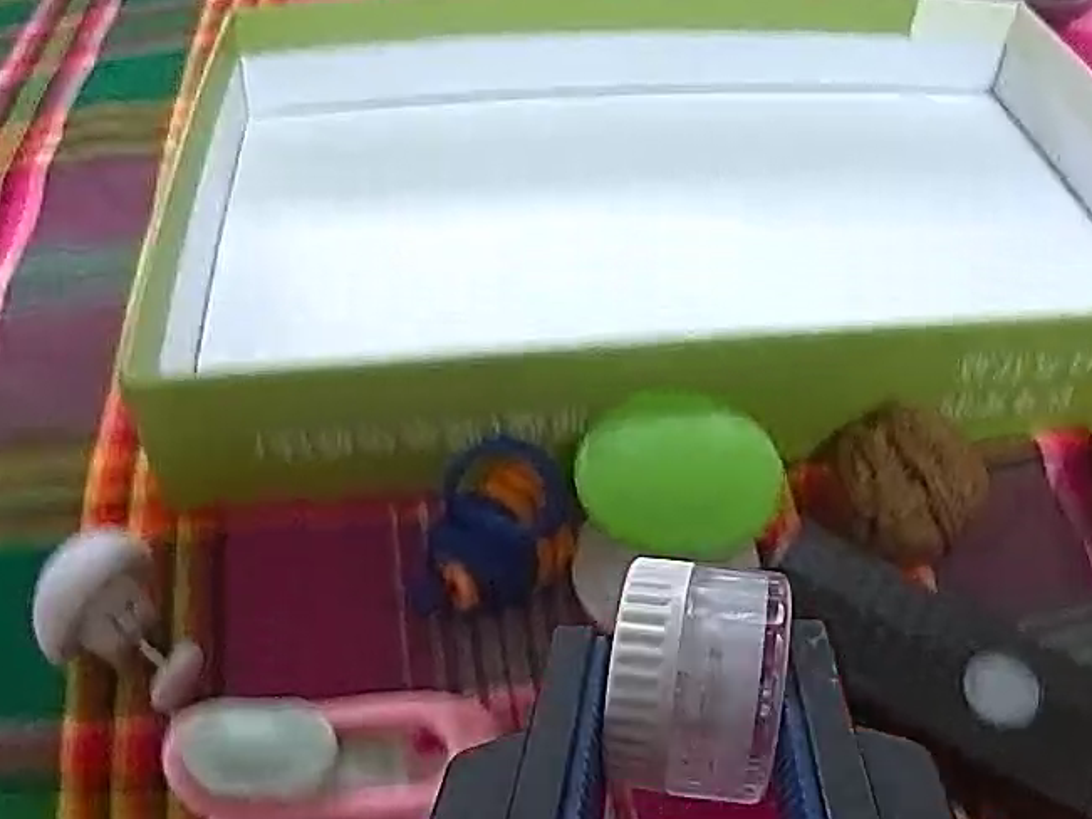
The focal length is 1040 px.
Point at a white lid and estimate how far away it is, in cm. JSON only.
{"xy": [698, 680], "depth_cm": 10.4}
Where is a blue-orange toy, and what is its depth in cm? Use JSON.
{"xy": [499, 526], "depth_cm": 16.6}
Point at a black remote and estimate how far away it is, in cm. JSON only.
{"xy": [962, 680], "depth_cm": 15.0}
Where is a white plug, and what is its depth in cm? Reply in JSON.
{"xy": [98, 584], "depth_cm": 14.4}
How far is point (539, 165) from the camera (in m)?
0.267
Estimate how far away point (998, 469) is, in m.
0.209
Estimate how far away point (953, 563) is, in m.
0.192
